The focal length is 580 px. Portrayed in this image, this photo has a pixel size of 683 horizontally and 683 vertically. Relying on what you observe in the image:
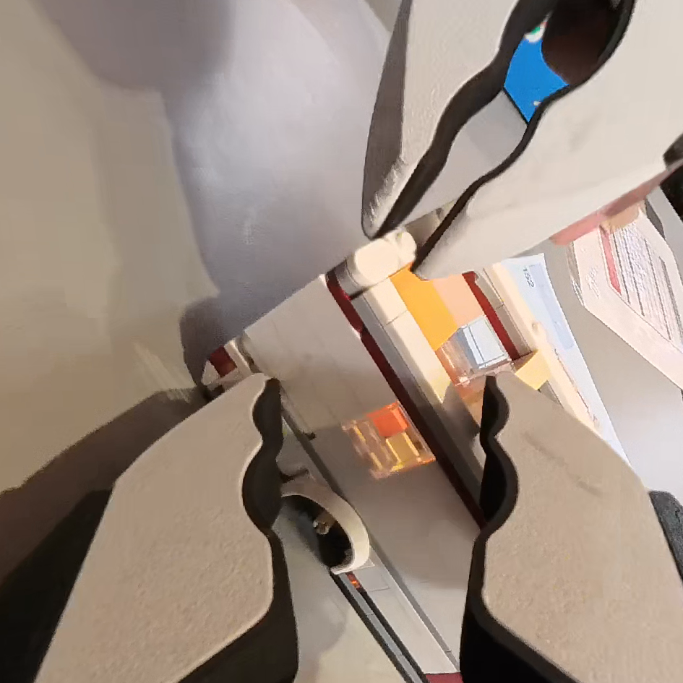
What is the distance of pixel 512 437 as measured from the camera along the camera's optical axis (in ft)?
0.331

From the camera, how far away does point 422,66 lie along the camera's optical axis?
0.414ft

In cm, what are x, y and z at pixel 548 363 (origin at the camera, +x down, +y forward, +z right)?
(0.8, 15.9, 5.9)

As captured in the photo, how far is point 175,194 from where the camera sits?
19.0 cm

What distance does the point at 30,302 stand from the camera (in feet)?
0.478

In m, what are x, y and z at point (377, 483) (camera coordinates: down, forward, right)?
(0.036, 0.139, 0.010)

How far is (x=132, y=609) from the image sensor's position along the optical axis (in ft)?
0.233

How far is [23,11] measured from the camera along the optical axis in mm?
182

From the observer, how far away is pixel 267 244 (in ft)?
0.685

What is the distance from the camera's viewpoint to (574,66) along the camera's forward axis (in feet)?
0.562

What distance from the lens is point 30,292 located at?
0.147 m
